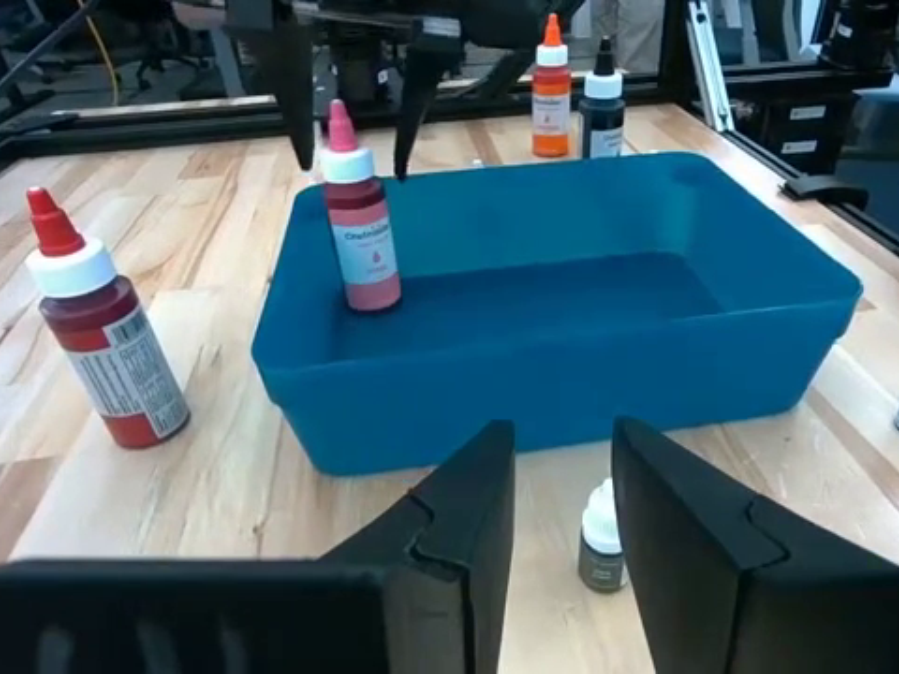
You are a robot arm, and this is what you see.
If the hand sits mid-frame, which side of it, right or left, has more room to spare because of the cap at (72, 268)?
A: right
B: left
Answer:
A
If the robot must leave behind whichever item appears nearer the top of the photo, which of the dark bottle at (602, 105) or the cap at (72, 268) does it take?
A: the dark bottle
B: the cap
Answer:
B
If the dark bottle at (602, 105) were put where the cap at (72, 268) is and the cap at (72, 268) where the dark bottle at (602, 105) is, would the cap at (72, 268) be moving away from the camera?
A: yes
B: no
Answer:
A
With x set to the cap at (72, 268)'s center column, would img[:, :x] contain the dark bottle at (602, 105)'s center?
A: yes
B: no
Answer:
B
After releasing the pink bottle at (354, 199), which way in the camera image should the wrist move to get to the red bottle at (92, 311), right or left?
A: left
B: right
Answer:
A
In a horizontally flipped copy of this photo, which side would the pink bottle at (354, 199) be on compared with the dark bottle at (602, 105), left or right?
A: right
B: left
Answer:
A
